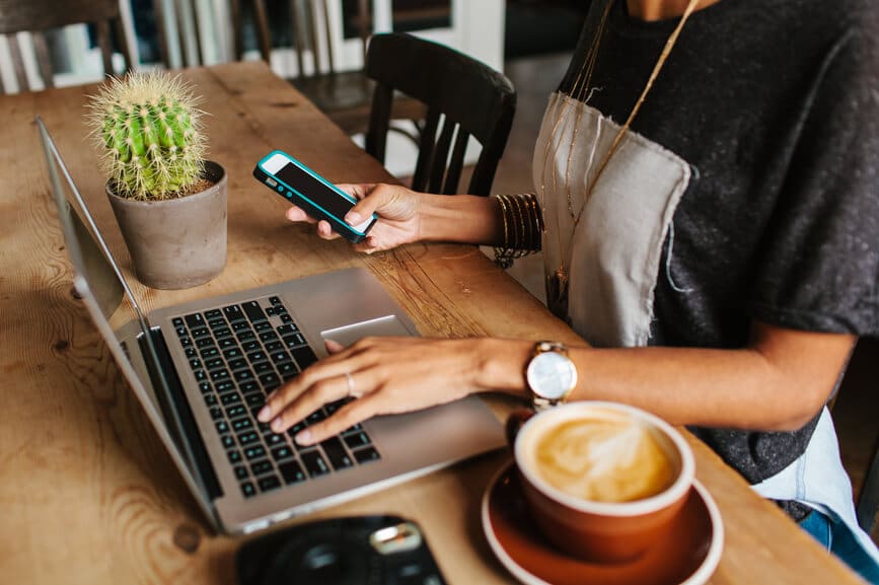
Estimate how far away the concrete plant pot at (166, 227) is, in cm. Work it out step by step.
Endpoints: (204, 161), (204, 283)
Real span: about 14.4 cm
Span in pixels = 283 - 161 = 122 px
Focal length: about 780 px
Distance = focal length * real span / span in pixels = 780 * 14.4 / 122 = 92.1 cm
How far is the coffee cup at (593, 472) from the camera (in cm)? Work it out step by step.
Endpoints: (516, 467), (696, 467)
Real span: about 12.3 cm
Span in pixels = 696 - 516 = 180 px
Distance = focal length * real span / span in pixels = 780 * 12.3 / 180 = 53.3 cm
